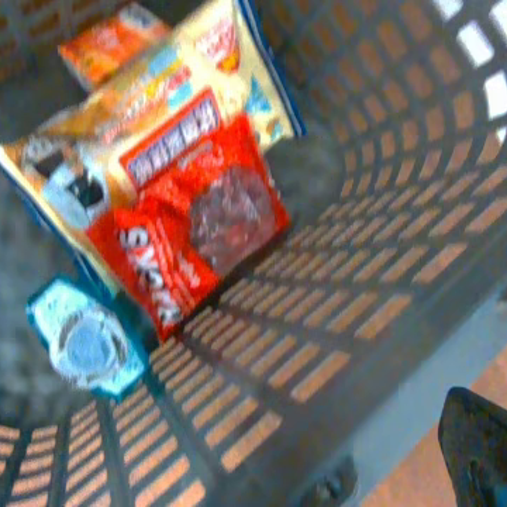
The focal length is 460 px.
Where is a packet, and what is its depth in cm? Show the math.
Position in the image: (172, 241)
Endpoints: (123, 285), (267, 172)
Size in pixels = sqrt((267 - 123)^2 + (285 - 172)^2) = 183 px
Actual size ≈ 13.6 cm
Depth = focal length * actual size / size in pixels = 460 * 13.6 / 183 = 34.2 cm
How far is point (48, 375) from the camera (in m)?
0.342
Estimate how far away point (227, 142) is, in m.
0.338
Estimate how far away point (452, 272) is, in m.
0.181
